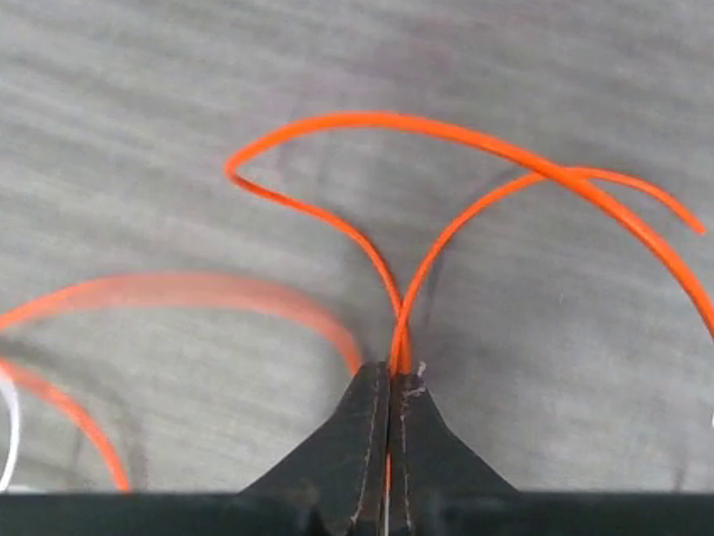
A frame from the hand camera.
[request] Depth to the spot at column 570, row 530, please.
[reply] 1.3 inches
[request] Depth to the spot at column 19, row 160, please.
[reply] 6.4 inches
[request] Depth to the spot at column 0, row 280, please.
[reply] 6.5 inches
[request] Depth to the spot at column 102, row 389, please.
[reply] 6.5 inches
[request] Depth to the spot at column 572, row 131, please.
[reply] 5.6 inches
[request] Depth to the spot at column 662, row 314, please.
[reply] 5.6 inches
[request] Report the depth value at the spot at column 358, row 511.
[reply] 2.8 inches
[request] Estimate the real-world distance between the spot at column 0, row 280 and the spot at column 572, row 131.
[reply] 5.5 inches
